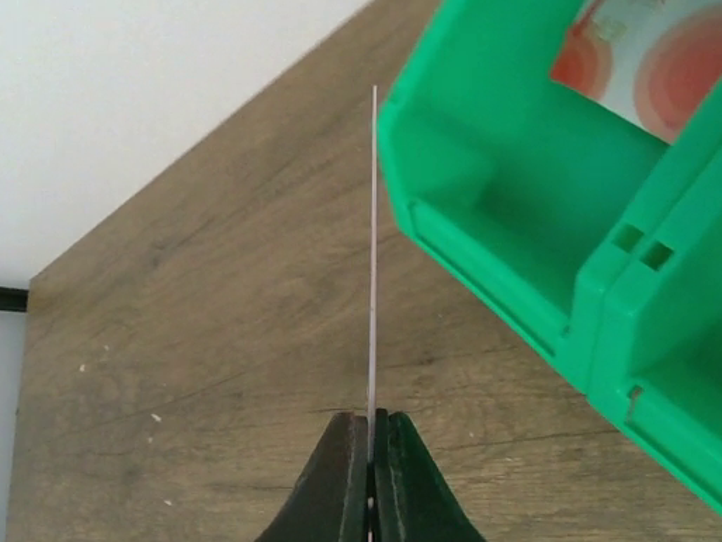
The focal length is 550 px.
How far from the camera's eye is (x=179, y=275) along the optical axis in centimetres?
48.6

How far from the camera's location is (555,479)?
0.234 metres

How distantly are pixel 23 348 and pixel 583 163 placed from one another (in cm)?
84.9

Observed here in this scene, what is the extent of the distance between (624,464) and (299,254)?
232 millimetres

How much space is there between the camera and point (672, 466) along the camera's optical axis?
0.173 meters

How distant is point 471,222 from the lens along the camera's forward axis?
9.88 inches

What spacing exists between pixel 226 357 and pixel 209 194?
145 mm

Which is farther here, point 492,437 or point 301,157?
point 301,157

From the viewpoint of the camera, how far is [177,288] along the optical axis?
19.06 inches

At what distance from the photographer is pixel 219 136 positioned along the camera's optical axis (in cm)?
47.5

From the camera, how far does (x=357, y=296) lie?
33.1 centimetres

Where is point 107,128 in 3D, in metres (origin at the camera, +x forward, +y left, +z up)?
(0.467, 0.219, 0.123)

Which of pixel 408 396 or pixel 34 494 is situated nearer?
pixel 408 396

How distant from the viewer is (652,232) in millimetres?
146

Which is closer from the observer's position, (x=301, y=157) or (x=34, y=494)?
(x=301, y=157)

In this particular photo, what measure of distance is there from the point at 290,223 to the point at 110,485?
32.3cm

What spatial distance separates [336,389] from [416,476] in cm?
26.6

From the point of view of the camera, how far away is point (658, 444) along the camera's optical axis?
176 millimetres

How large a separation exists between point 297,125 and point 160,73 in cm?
11.5

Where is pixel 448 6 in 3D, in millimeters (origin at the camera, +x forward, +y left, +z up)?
(209, -34, 103)

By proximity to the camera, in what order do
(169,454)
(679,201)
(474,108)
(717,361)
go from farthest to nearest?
(169,454), (474,108), (717,361), (679,201)

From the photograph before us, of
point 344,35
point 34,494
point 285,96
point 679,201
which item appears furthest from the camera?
point 34,494

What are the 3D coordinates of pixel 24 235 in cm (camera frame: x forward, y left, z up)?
(64.7, 40.1, 4.3)
